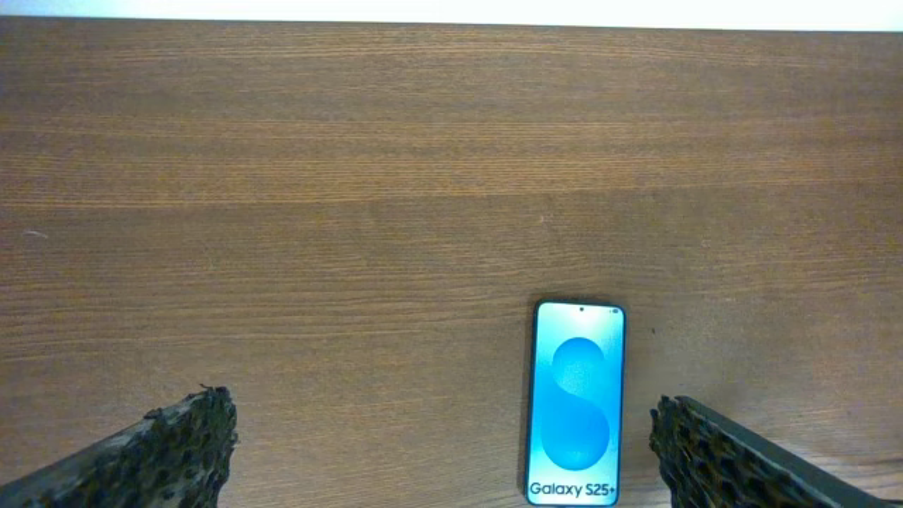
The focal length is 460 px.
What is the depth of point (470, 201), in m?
0.377
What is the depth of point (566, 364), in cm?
36.5
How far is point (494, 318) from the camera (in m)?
0.371
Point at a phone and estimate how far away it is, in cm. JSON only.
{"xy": [579, 326], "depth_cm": 37.0}
